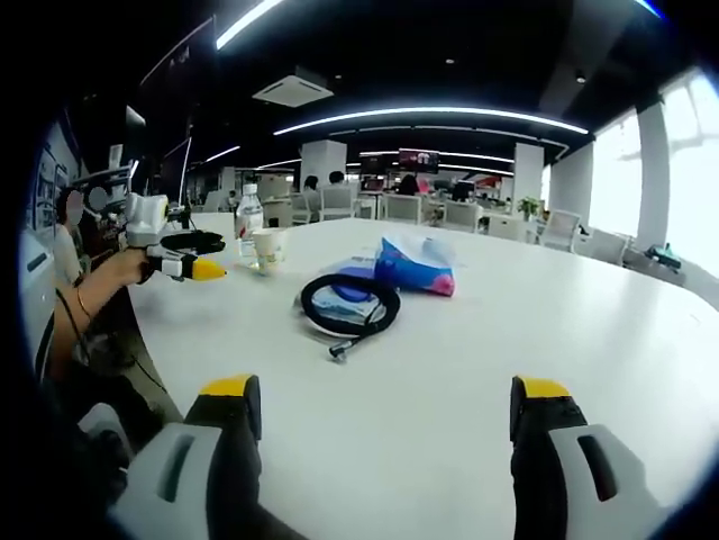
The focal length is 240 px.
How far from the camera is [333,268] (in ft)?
1.42

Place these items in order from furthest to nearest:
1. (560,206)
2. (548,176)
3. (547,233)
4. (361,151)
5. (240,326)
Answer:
1. (361,151)
2. (548,176)
3. (560,206)
4. (547,233)
5. (240,326)

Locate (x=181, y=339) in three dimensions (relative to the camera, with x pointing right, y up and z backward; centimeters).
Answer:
(-25.7, -8.5, -22.2)

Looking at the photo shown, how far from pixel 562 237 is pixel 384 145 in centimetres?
419.8

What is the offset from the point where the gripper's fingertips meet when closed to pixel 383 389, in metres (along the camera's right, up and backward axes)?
(-0.006, -0.046, -0.063)

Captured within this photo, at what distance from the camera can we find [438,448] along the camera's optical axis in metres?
0.13

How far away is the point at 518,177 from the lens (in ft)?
11.86

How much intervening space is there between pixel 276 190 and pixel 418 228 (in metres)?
4.52

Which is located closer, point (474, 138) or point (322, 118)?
point (322, 118)

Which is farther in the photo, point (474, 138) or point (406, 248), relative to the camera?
point (474, 138)

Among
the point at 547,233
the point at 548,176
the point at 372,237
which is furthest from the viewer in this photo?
the point at 548,176

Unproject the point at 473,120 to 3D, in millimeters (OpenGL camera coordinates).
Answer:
(1807, 2894, -3545)

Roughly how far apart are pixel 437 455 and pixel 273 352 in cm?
19.1

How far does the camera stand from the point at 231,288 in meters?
0.39

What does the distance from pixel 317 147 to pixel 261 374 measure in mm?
5030

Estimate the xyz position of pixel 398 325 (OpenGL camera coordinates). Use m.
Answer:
(0.026, -0.065, -0.295)

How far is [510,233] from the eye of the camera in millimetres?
2304

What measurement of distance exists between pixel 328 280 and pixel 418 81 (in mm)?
3542

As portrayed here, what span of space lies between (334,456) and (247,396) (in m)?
0.09

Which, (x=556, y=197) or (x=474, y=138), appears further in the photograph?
(x=474, y=138)

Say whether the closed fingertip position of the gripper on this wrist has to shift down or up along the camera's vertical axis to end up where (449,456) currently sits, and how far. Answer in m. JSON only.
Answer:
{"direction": "down", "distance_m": 0.070}

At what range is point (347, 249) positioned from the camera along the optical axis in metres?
0.67

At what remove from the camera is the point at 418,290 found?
40.5cm

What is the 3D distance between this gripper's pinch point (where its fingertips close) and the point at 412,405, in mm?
72

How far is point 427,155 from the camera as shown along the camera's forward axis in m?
3.78

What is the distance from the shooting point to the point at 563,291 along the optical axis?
390mm

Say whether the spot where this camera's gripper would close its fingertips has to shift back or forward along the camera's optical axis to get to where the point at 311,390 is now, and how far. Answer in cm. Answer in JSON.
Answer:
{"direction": "forward", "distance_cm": 5.7}
